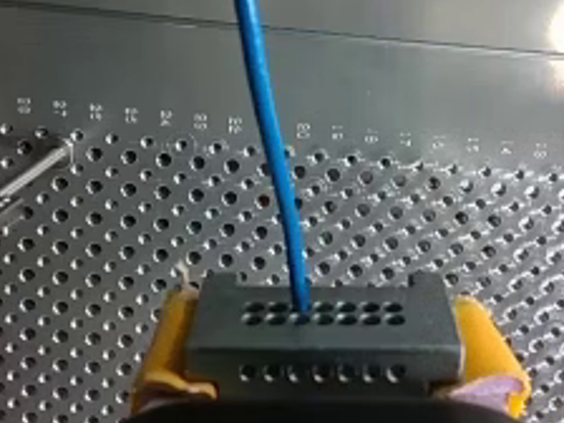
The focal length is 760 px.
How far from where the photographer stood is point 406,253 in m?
0.462

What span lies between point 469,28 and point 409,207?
10.9cm

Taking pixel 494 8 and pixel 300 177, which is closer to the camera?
pixel 494 8

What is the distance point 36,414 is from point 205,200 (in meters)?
0.186

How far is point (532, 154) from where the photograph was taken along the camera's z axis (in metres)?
0.441

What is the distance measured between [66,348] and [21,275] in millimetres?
55

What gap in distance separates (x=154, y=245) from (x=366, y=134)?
0.145 meters

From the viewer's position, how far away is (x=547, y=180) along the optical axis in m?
0.445

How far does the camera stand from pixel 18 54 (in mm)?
432

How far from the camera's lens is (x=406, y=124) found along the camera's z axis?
1.435ft

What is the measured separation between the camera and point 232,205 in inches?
17.93

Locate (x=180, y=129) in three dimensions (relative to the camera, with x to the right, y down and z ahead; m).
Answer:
(-0.059, -0.048, 0.442)

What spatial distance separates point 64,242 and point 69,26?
13.0cm

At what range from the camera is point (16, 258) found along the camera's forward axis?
470mm

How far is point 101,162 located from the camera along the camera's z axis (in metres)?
0.450

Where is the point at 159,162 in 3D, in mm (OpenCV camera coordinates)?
(-72, -29, 450)

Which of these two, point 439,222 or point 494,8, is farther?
point 439,222

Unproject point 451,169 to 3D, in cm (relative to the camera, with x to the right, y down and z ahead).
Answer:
(10.2, -2.5, 44.9)

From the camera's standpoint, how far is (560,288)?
0.466 m

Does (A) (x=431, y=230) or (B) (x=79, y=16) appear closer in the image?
(B) (x=79, y=16)
